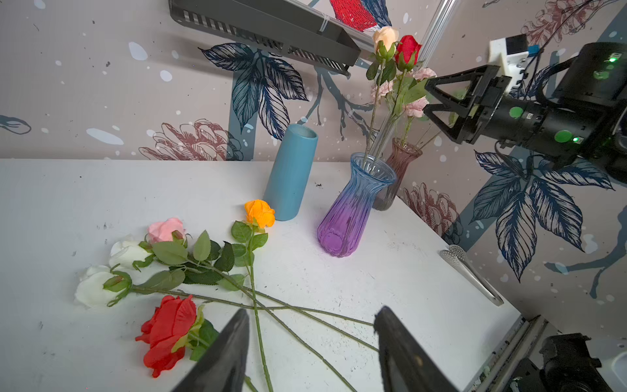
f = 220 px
From the lens, the spot at 506,304 is about 0.602 metres away.
Comparing the spot at 522,286 and the spot at 113,128, the more distant object is the spot at 522,286.
From the viewpoint of this photo, the spot at 362,107 is 0.869 metres away.
The range from the camera to the spot at 424,200 is 0.862 metres.
